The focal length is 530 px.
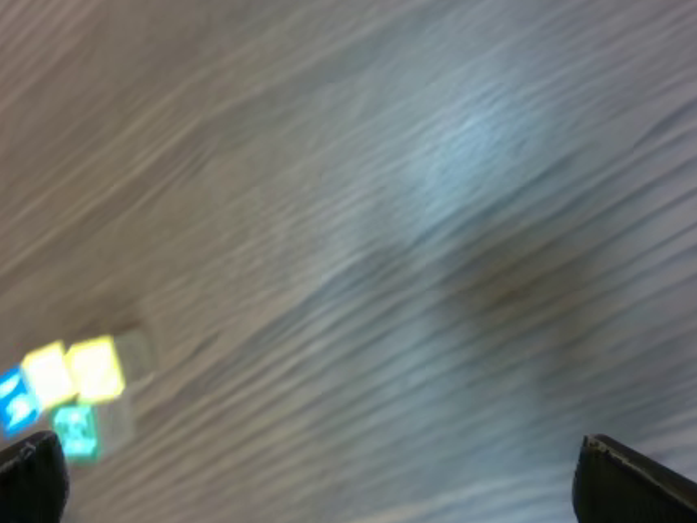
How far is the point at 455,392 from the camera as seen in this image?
251 mm

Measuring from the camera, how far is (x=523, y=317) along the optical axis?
240 millimetres

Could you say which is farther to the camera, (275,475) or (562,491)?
(275,475)

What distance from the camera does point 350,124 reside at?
0.829 feet

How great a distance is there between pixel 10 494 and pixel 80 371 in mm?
217

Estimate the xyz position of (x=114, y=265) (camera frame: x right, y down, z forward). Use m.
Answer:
(-0.135, 0.002, 0.295)

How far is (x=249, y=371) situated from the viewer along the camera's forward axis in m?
0.278

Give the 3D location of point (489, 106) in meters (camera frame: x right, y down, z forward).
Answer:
(0.062, -0.068, 0.236)

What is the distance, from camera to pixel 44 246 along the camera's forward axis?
30.7 cm

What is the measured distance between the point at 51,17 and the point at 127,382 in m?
0.212

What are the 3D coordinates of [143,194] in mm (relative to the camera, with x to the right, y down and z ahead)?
(-114, -37, 286)

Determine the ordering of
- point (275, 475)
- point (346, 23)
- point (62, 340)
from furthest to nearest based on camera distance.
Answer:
point (62, 340) > point (275, 475) > point (346, 23)

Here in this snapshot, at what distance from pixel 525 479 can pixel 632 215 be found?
5.00 inches

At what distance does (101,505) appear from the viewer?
313 mm

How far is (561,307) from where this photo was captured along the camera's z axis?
23.6cm

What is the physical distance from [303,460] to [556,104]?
20.9 centimetres

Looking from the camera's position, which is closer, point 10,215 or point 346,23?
point 346,23

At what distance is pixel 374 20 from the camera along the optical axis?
245 millimetres

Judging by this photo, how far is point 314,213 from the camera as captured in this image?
10.28 inches

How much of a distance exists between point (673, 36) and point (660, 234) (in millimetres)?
78

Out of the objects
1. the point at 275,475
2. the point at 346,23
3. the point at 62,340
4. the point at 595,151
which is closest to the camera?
the point at 595,151

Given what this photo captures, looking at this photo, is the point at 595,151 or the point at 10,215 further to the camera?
the point at 10,215

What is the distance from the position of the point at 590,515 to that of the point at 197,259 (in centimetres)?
23.0
